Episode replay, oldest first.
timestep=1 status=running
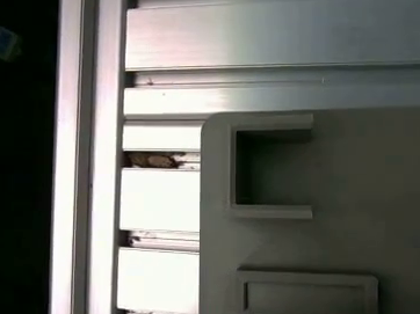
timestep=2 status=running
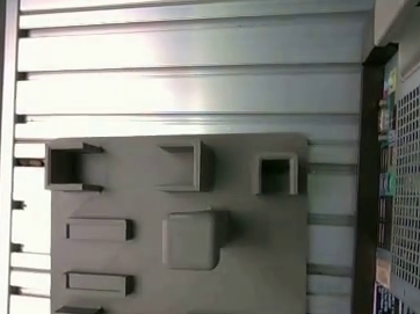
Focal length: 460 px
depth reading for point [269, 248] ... 36.5 cm
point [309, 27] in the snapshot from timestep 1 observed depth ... 22.2 cm
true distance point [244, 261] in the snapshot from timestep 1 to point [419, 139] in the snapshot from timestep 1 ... 9.0 cm
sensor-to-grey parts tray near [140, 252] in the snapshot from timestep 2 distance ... 37.7 cm
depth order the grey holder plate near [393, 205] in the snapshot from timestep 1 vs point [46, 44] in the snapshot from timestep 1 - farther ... Point [46, 44] in the snapshot from timestep 1
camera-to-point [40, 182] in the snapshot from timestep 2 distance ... 40.4 cm
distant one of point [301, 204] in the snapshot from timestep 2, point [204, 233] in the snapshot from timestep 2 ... Point [301, 204] in the snapshot from timestep 2
